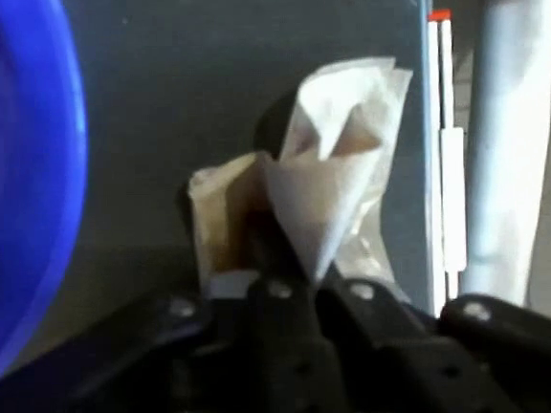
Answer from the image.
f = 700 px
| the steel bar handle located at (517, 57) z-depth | 258 mm |
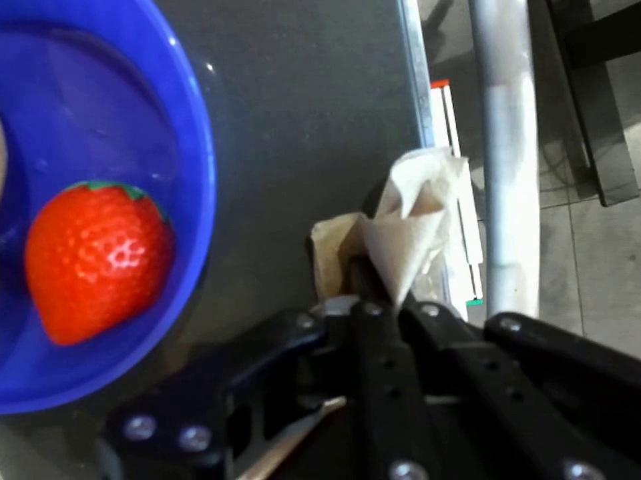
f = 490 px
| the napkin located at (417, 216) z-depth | 139 mm |
